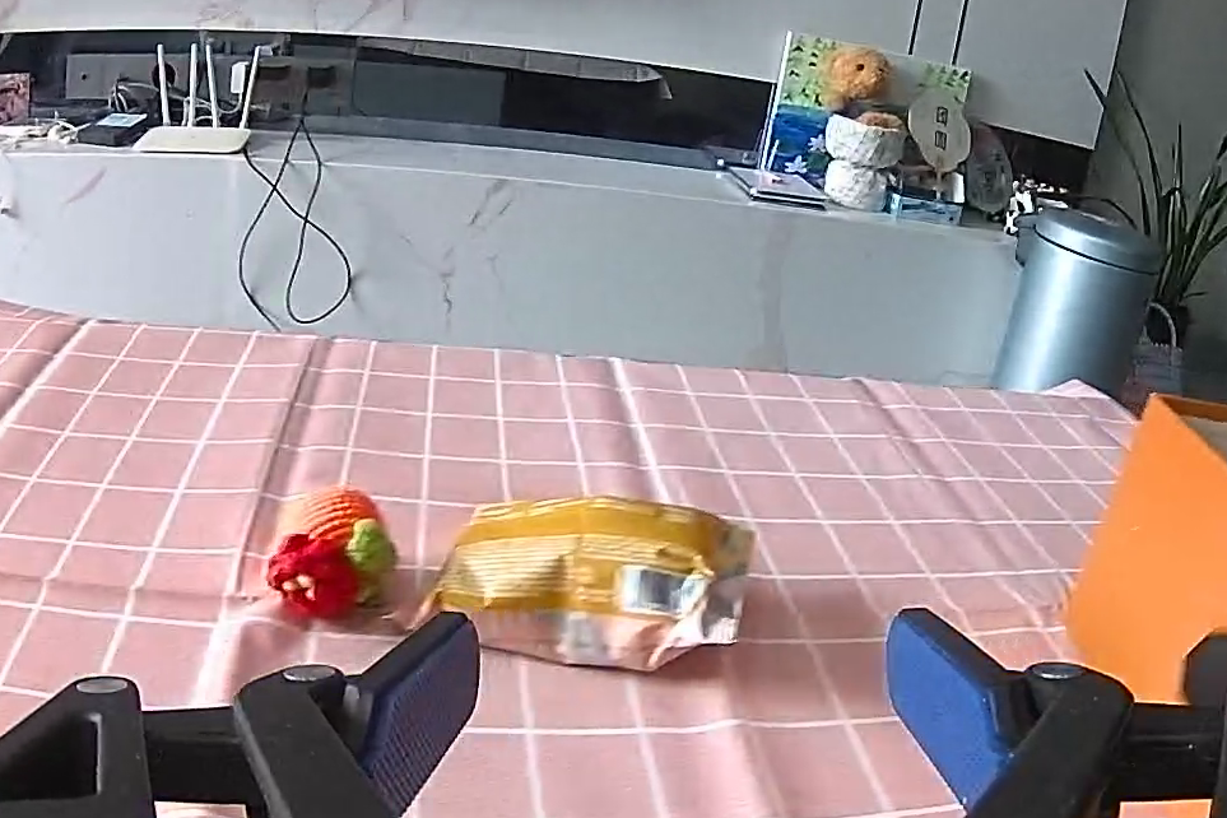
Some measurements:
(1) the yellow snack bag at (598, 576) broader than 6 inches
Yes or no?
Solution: No
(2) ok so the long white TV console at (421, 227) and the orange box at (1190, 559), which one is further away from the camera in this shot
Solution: The long white TV console
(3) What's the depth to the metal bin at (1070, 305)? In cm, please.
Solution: 152.0 centimeters
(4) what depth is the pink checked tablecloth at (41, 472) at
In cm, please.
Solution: 37.0 centimeters
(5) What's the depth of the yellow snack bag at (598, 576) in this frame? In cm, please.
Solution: 32.9 centimeters
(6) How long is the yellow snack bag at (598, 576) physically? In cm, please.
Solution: 10.9 centimeters
